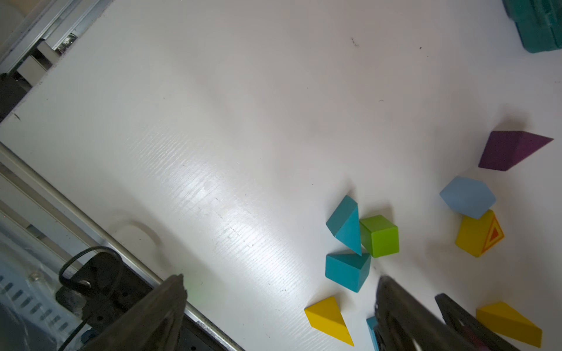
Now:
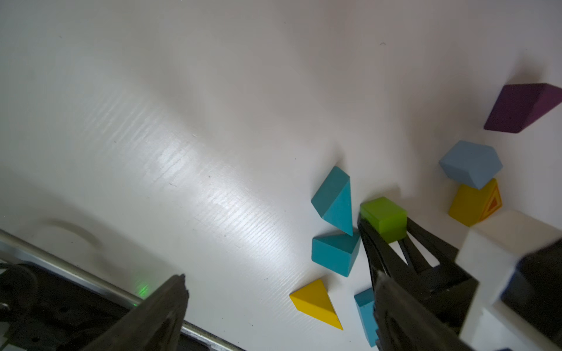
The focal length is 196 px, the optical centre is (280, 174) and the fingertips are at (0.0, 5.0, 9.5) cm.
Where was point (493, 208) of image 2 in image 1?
[495, 238]
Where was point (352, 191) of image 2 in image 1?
[362, 216]
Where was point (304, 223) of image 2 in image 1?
[318, 240]
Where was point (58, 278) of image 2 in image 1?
[127, 268]
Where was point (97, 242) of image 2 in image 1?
[159, 241]
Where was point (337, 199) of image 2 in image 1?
[347, 221]
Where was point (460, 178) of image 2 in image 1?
[459, 209]
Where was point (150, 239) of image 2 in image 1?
[196, 242]
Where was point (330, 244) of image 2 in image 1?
[342, 260]
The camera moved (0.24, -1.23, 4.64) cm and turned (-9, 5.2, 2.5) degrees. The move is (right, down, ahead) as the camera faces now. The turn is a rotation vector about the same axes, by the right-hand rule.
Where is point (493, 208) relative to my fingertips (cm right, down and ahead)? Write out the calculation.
Match in image 1: (495, 238)
Lens distortion: small
Without the rotation = (495, 238) rotated by (9, -5.2, -2.5) degrees = (455, 194)
Disparity in x = 455 - 493 = -38 px
Pixels from centre = 455 - 280 = 175 px
Depth = (focal length × move right - pixels from centre × move ahead) / disparity = (196 × 0.24 - 175 × 4.64) / (-38) = (47.04 - 812) / (-38) = -764.96 / (-38) = 20.1 cm
Right of the camera ≈ 21.8 cm
Down from the camera ≈ 3.2 cm
Offset = (right, down, depth) - fingertips = (21.8, 3.2, 20.1) - (0.0, 5.0, 9.5) = (21.8, -1.8, 10.6) cm
Would the fingertips close on that exact spot? no
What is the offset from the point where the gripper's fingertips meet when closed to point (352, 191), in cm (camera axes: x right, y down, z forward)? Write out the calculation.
Match in image 1: (362, 216)
Lens distortion: small, but non-square pixels can throw off triangulation
Depth ≈ 20.0 cm
Right of the camera ≈ 7.4 cm
Down from the camera ≈ 1.5 cm
Offset = (right, down, depth) - fingertips = (7.4, 1.5, 20.0) - (0.0, 5.0, 9.5) = (7.4, -3.5, 10.5) cm
Would the fingertips close on that exact spot? no
